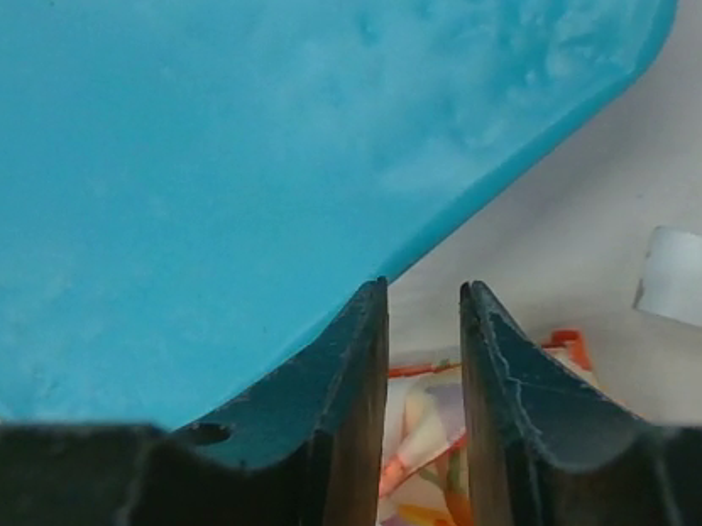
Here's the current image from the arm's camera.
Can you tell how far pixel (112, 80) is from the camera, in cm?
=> The camera is 15.9 centimeters from pixel (112, 80).
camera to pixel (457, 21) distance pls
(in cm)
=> 14.0 centimeters from the camera.
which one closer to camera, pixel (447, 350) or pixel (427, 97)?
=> Pixel (427, 97), I think.
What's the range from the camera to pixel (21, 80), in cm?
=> Looks like 16.3 centimeters.
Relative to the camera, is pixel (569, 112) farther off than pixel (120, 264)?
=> no
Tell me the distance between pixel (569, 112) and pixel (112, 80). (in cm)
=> It comes to 9.6 centimeters.
